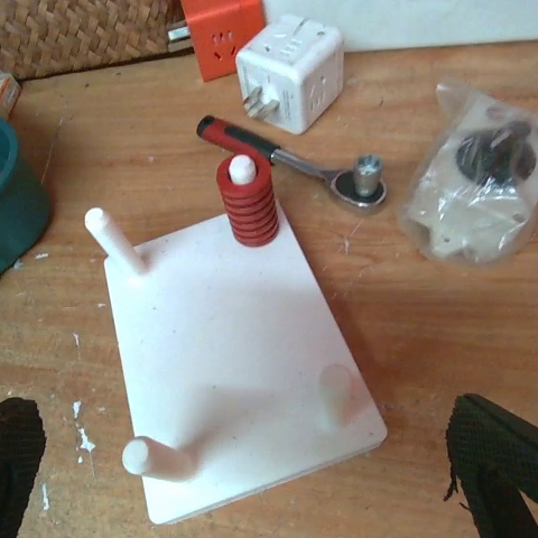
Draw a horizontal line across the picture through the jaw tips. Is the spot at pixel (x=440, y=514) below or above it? below
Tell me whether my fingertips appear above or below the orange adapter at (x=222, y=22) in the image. below
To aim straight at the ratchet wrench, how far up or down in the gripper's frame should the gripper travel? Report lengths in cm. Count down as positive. -0.3
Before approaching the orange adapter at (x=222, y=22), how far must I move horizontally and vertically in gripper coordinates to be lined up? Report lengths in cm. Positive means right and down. (-2.1, -9.0)
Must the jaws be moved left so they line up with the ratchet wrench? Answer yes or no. no
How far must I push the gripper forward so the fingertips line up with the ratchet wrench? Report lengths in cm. 23.6
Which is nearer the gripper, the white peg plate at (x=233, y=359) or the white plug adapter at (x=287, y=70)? white peg plate
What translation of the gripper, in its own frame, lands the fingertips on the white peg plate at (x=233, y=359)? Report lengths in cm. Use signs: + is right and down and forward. (-0.7, 7.8, 11.7)
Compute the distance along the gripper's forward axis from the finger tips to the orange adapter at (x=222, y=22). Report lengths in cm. 31.5
